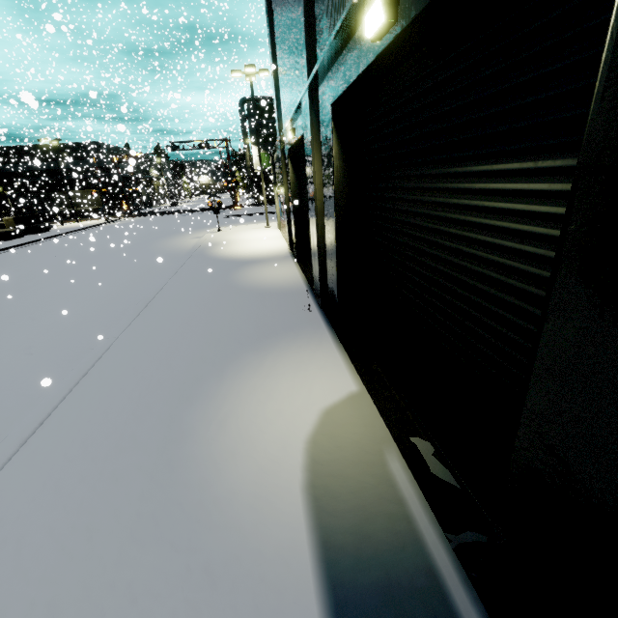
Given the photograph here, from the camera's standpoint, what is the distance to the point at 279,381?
17.3ft

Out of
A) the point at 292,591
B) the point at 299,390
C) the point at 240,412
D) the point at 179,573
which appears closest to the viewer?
the point at 292,591

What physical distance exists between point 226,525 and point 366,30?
5274 millimetres

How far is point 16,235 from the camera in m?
28.5

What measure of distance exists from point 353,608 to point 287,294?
751 cm

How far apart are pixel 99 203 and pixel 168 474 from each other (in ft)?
182

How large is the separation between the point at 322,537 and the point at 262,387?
2549 mm

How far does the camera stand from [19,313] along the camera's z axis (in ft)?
33.7

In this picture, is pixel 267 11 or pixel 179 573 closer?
pixel 179 573

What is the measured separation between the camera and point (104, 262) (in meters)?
17.2

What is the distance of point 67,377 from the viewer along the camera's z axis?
5.84 meters

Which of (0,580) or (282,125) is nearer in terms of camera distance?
(0,580)

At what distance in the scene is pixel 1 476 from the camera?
12.7 feet

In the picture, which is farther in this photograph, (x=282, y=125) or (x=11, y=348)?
(x=282, y=125)

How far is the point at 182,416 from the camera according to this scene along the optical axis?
4.63 metres

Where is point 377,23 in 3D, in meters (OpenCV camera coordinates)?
(0.66, -2.76, 2.99)

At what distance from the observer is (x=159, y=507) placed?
11.0 feet

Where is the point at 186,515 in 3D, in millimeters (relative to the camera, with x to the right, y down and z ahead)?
(-1279, 2158, 3234)

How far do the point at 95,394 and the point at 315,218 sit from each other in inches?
221

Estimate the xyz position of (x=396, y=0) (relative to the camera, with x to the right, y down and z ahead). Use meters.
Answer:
(0.80, -2.84, 2.84)

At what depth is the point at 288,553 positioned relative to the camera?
111 inches

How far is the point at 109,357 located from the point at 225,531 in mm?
4950

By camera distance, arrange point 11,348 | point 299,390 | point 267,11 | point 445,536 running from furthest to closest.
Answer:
point 267,11, point 11,348, point 299,390, point 445,536
